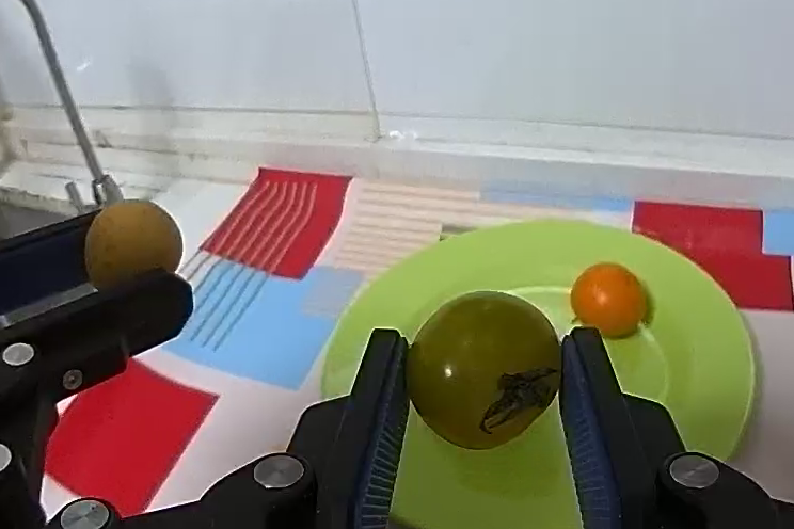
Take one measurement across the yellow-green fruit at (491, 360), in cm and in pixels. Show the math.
Real size ≈ 2.9 cm
Edges: (427, 425), (541, 311)
Size in pixels = √((541 − 427)² + (425 − 311)²) = 161 px
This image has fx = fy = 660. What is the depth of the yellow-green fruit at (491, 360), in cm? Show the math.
Distance = focal length × real size / size in pixels = 660 × 2.9 / 161 = 11.9 cm
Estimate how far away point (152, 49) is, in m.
0.50
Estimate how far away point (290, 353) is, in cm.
36.0
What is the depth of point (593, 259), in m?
0.38
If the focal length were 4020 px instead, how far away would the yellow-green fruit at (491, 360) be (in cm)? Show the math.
Distance = focal length × real size / size in pixels = 4020 × 2.9 / 161 = 72.4 cm
